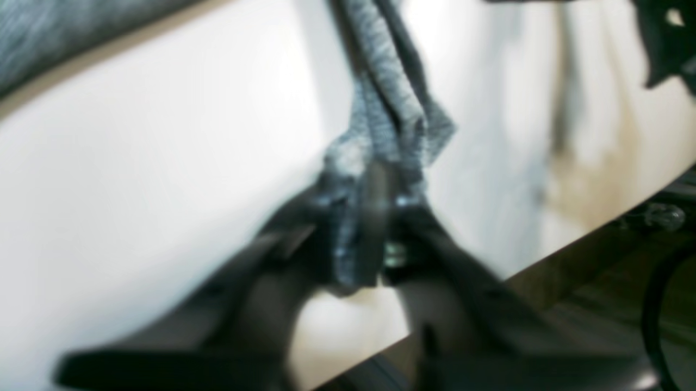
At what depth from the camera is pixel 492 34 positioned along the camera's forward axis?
15.9 centimetres

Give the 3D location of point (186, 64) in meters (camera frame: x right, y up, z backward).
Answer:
(-0.050, 0.040, -0.087)

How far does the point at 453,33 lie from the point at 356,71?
0.225 ft

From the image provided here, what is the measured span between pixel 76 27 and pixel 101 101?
0.019m

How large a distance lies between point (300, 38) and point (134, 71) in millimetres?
52

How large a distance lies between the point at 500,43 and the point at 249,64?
0.460 ft

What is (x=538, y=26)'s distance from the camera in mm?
177

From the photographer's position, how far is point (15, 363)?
7.8cm

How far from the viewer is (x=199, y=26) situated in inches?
3.46

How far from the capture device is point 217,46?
0.298 feet

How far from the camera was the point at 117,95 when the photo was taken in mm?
81

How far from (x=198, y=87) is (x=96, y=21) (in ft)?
0.091

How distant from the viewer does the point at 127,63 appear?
0.265 ft

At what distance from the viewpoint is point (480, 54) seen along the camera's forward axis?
6.18 inches

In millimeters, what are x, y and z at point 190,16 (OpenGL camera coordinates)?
(-48, 54, -86)

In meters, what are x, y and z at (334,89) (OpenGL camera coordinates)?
(-0.007, 0.041, -0.112)

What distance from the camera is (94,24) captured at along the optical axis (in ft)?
0.250
